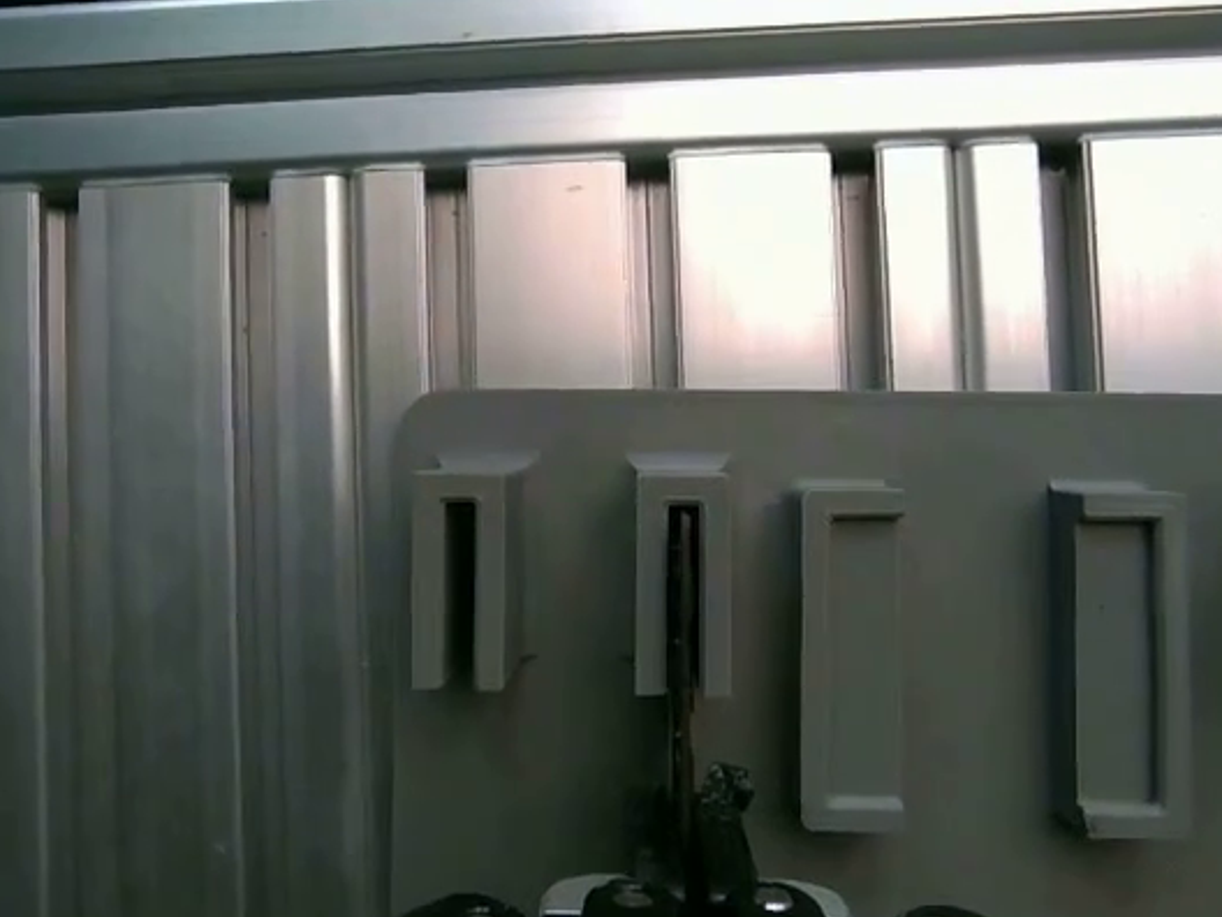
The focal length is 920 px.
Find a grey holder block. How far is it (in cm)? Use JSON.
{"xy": [1121, 589], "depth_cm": 16.1}
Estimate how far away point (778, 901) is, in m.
0.12
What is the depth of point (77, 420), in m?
0.18
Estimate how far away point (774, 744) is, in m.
0.17
